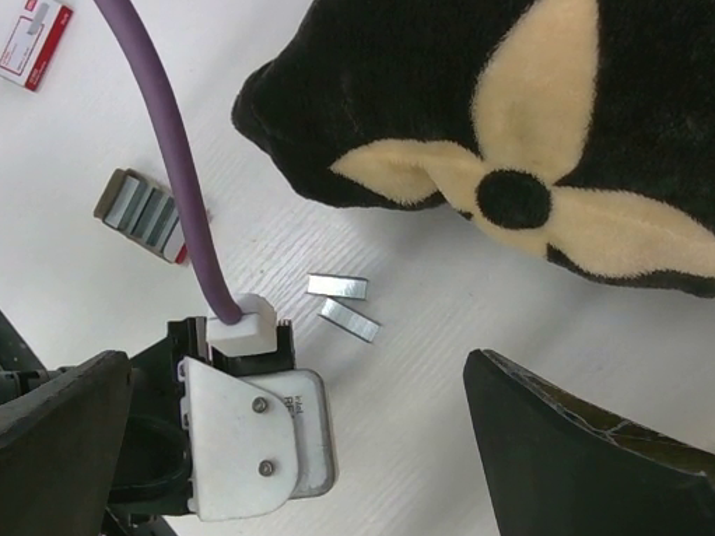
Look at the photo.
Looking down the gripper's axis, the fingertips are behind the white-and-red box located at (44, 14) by 0.364 m.
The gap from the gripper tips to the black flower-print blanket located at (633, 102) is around 0.131 m.
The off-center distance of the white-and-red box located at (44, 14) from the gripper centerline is 0.192 m left.
